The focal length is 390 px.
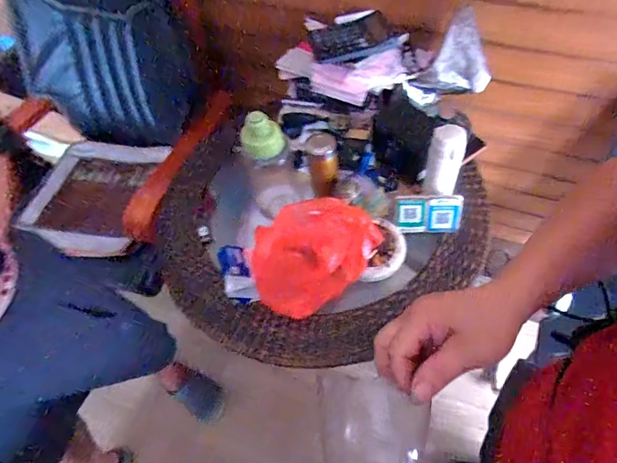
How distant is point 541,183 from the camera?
4.206 feet

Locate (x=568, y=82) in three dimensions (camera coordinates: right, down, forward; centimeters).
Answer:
(68.6, -39.5, 96.7)

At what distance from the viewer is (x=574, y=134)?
1117 mm

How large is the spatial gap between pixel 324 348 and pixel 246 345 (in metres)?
0.153

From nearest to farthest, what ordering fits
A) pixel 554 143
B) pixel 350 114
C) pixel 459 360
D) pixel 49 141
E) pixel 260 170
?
1. pixel 459 360
2. pixel 260 170
3. pixel 350 114
4. pixel 554 143
5. pixel 49 141

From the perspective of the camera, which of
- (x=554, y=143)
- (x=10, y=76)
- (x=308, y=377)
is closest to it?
(x=308, y=377)

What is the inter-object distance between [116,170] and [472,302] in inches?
53.38

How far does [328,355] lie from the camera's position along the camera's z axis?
0.763m

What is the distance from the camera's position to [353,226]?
2.580 ft

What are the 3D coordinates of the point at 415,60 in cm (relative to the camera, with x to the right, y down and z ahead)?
(27.1, -43.3, 96.7)

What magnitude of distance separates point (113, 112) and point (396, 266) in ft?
3.746

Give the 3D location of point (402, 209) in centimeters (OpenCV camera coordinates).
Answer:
(20.9, -4.9, 84.3)

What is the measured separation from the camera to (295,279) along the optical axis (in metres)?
0.770

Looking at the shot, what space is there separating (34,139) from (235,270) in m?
1.632

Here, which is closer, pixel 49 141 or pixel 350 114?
pixel 350 114

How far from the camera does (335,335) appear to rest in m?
0.771

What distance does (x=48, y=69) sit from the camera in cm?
132.2

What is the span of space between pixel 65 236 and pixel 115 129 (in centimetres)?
44.5

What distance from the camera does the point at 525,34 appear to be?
3.067 ft

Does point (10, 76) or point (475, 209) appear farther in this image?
point (10, 76)

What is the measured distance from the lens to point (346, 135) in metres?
1.012

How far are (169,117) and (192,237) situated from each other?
0.640 m
